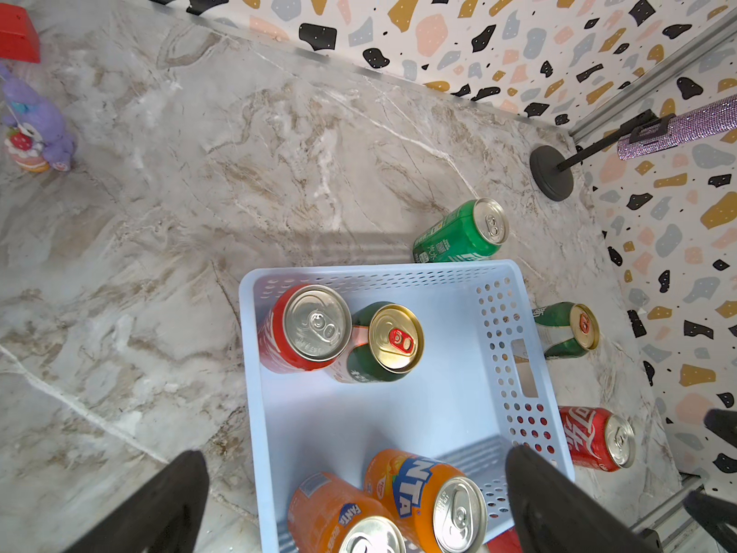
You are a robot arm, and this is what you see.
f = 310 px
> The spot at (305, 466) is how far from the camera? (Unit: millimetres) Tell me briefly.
Around 298 millimetres.
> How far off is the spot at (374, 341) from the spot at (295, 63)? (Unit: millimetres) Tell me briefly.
Around 392 millimetres.
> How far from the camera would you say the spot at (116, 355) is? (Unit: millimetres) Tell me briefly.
Estimated at 258 millimetres.
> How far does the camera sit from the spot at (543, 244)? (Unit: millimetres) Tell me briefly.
About 587 millimetres.
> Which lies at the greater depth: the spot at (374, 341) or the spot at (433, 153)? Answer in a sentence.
The spot at (433, 153) sits farther back.
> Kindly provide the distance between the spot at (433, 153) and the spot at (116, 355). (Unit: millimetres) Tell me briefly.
Close to 486 millimetres.
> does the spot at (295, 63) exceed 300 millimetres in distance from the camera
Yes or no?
Yes
